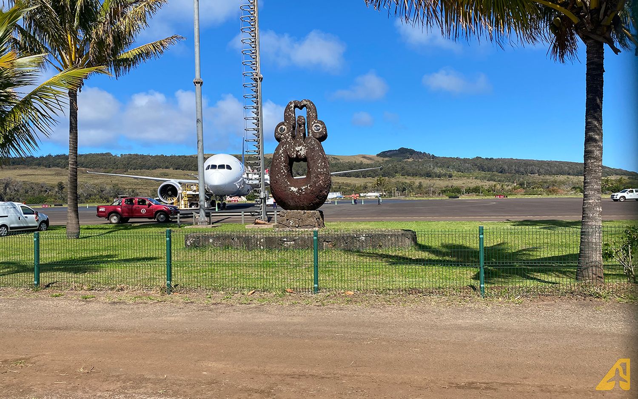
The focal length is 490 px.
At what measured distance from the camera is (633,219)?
6.66 ft

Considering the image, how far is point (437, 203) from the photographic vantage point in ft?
178

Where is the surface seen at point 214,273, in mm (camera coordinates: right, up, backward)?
(-2460, -1741, -11453)

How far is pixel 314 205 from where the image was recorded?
1747cm

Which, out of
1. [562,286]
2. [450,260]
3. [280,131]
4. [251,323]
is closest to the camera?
[251,323]

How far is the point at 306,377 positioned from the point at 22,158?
767cm

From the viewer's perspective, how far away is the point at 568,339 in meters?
6.32

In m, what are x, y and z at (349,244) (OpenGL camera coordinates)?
(0.93, -1.37, -14.88)

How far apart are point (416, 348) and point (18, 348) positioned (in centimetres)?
505

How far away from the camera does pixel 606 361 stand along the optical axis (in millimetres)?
5508

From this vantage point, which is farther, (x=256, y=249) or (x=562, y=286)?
(x=256, y=249)

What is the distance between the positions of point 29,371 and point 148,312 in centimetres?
279

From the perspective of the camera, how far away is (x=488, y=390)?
473 cm

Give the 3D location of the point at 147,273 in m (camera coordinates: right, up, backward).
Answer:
(-4.01, -1.73, -11.44)

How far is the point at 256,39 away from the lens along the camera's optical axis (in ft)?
83.6

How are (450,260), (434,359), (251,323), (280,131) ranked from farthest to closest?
1. (280,131)
2. (450,260)
3. (251,323)
4. (434,359)

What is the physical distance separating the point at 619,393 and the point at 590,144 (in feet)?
20.2

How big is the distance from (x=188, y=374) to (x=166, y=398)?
0.61m

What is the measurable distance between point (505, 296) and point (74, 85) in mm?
9370

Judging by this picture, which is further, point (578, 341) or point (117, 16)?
point (117, 16)

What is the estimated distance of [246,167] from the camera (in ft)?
159

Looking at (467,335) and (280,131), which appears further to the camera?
(280,131)

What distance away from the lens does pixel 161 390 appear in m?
4.80
